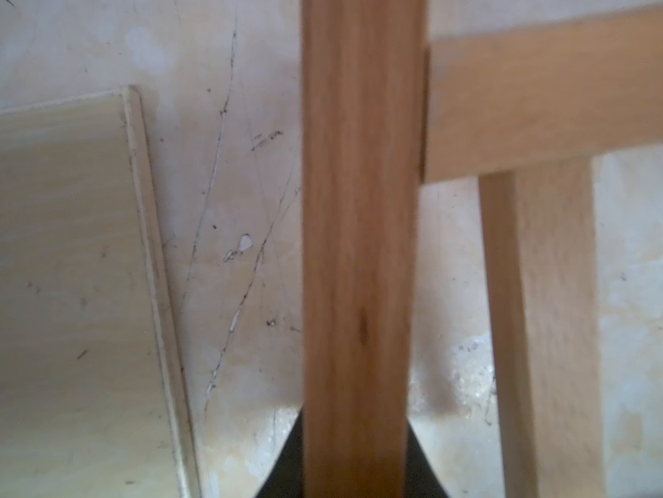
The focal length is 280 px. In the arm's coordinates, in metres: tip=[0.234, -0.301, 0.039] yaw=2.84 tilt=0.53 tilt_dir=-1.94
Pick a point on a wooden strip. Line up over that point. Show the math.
Wooden strip: pixel (588, 87)
Where the gripper would land: (346, 371)
Error right in the picture ≈ 0.042 m
Error up in the picture ≈ 0.074 m
Picture right, in the arm's axes = (cos(yaw), sin(yaw)) = (cos(2.84), sin(2.84)) = (-0.955, 0.297)
Picture up, in the arm's axes = (-sin(yaw), cos(yaw)) = (-0.297, -0.955)
Move = error right × picture right + error up × picture up = 0.042 × (-0.955, 0.297) + 0.074 × (-0.297, -0.955) = (-0.062, -0.058) m
New position = tip + move = (0.234, -0.301) + (-0.062, -0.058) = (0.172, -0.359) m
Distance to move = √((-0.062)² + (-0.058)²) = 0.085 m
Lined up before the move (within 0.02 m)? 0.085 ≥ 0.02, so no
